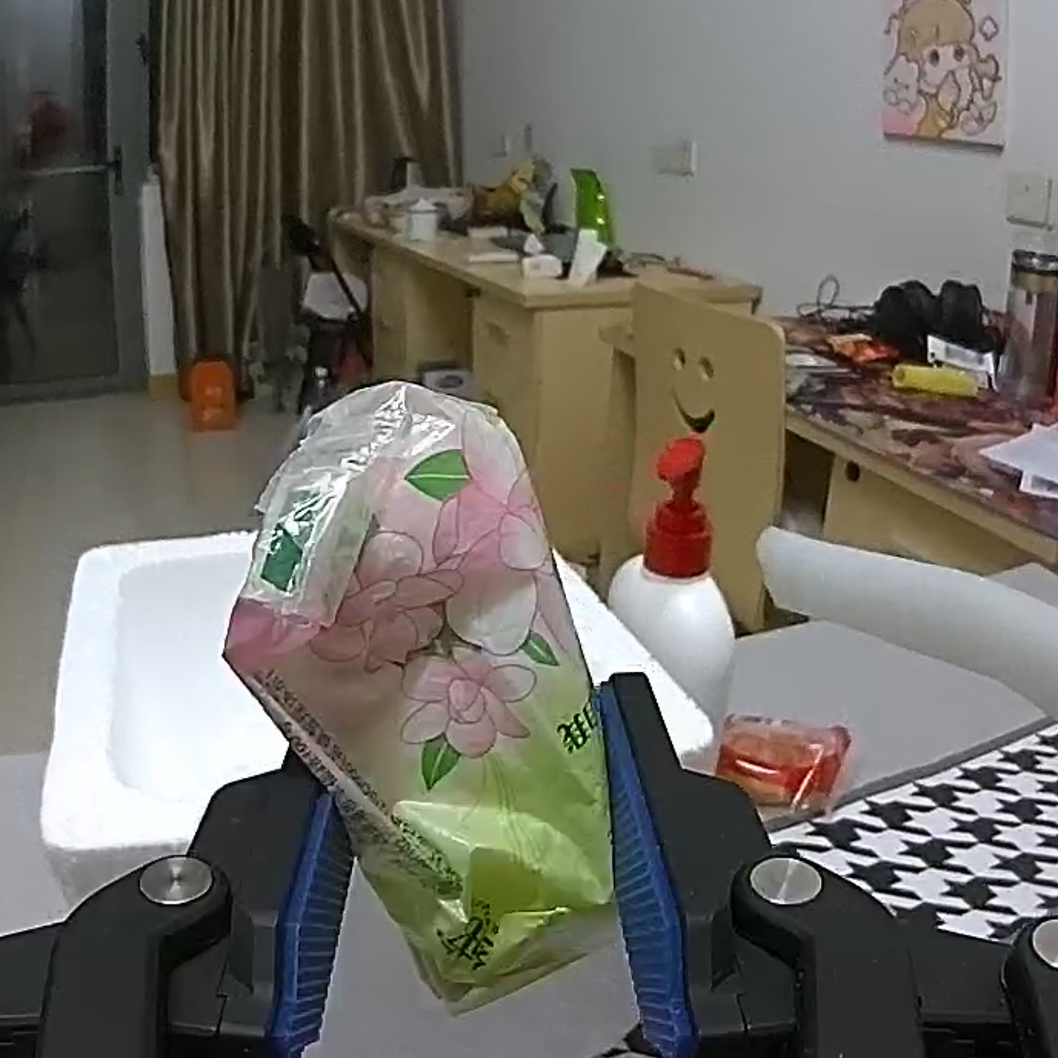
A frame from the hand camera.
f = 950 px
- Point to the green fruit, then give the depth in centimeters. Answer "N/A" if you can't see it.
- N/A
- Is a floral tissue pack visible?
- yes
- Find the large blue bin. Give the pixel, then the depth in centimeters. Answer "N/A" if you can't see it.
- N/A
